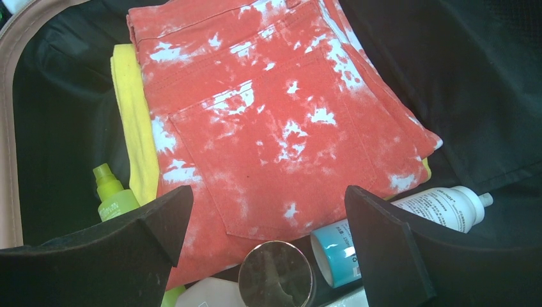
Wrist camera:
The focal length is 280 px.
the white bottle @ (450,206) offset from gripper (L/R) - 0.14 m to the right.
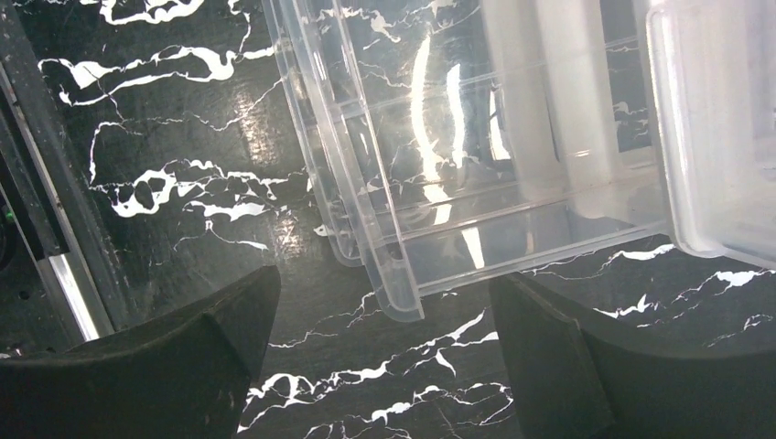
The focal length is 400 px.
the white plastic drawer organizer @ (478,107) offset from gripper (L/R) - 0.06 m to the right.
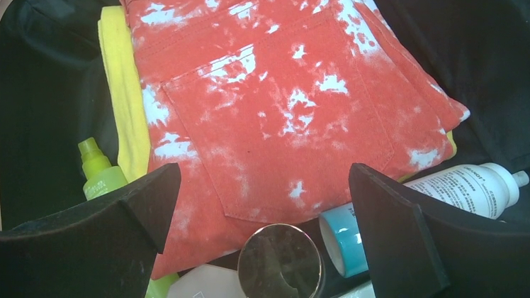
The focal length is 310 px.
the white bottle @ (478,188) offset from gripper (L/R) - 0.14 m to the right.
